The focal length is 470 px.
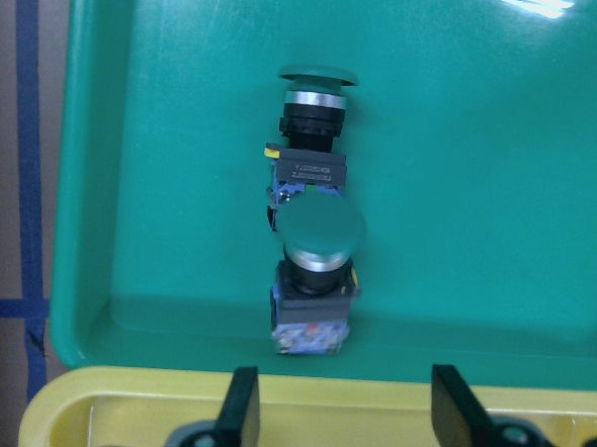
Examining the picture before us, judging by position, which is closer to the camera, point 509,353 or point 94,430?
point 94,430

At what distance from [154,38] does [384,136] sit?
125mm

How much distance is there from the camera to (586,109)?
26.2cm

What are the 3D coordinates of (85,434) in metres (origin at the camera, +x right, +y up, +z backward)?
(-0.112, -0.111, -0.249)

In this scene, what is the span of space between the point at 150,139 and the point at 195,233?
0.052 m

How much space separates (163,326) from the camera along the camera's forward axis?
24.8 centimetres

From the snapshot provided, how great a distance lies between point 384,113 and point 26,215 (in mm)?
188

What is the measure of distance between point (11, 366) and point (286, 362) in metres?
0.141

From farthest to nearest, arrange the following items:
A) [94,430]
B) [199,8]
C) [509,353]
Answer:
[509,353], [94,430], [199,8]

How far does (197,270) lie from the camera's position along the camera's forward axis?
0.246 m

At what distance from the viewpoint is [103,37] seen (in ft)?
0.698

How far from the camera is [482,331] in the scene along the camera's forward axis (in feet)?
0.895

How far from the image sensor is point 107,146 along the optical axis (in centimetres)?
22.5

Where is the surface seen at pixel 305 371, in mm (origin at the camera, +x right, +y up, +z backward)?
(3, -76, -242)

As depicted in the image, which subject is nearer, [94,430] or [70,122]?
[70,122]

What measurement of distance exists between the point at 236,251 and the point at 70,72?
11.2 cm

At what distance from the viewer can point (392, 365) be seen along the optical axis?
0.840 feet

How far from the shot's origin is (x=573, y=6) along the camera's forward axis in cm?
25.2

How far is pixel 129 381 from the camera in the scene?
0.223 metres

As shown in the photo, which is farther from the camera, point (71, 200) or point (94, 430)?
point (94, 430)

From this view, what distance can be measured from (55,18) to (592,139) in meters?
0.291

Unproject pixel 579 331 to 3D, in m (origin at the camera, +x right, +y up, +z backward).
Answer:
(0.171, -0.066, -0.282)

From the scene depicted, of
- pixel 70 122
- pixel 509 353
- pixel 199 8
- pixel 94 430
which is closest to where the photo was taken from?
pixel 70 122
